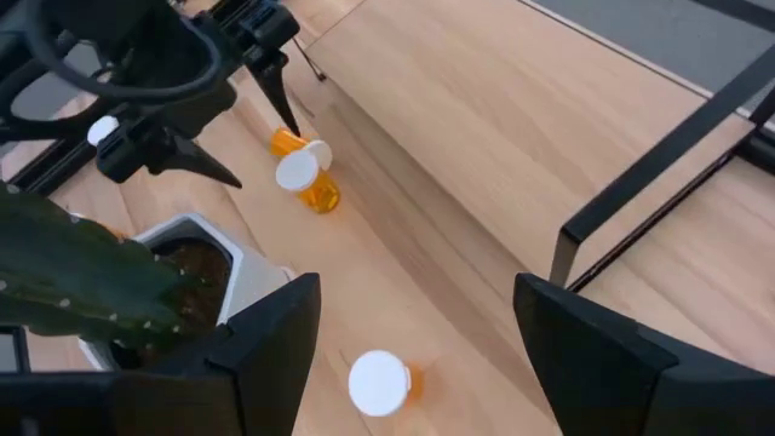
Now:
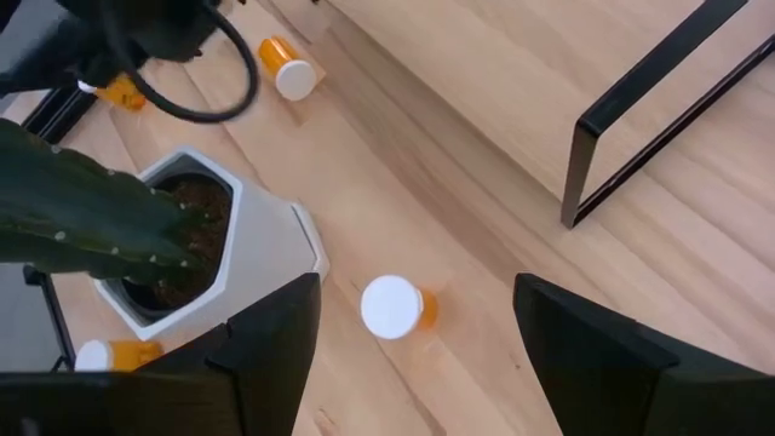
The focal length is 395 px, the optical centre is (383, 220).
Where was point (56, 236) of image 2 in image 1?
[61, 303]
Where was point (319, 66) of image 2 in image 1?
[321, 138]
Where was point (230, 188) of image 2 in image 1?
[230, 254]
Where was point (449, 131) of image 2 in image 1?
[441, 209]
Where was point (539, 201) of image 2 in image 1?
hidden
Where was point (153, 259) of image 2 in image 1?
[147, 325]
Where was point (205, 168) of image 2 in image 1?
[206, 234]
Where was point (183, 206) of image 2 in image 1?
[182, 272]
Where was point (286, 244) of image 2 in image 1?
hidden
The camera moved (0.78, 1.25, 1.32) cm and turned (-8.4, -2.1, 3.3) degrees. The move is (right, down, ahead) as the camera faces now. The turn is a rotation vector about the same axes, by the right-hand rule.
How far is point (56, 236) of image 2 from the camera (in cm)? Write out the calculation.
Match in image 1: (61, 303)
Lens distortion: small
Corrected for the turn = (61, 303) rotated by (8.4, 2.1, -3.3) degrees = (95, 259)
Disparity in x = 95 - 56 = 39 px
Pixels from centre = 95 - 383 = -288 px
Depth = (focal length * move right - pixels from centre * move ahead) / disparity = (395 * 0.78 - (-288) * 1.32) / 39 = (308.1 - (-380.16)) / 39 = 688.26 / 39 = 17.6 cm
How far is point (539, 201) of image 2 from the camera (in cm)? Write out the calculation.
Match in image 1: hidden, so can't triangulate
Depth by eye ≈ 32.7 cm
